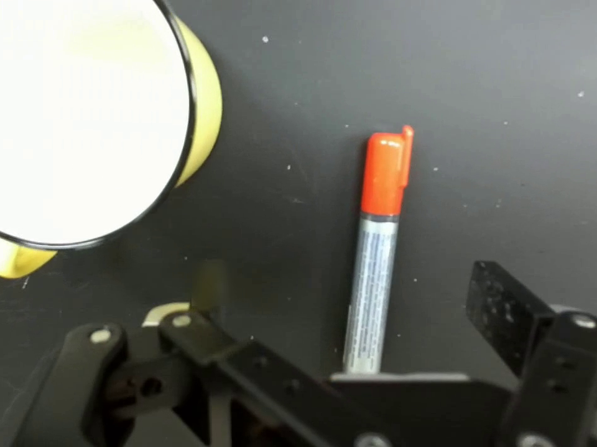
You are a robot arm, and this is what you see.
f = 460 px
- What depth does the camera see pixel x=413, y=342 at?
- Estimated at 250 millimeters.
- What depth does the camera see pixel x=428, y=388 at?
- Estimated at 95 millimeters.
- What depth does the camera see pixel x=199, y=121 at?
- Estimated at 158 millimeters.
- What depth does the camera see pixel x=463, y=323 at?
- Estimated at 247 millimeters.
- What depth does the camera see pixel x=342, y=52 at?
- Estimated at 214 millimeters.
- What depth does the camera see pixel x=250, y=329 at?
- Estimated at 248 millimeters.
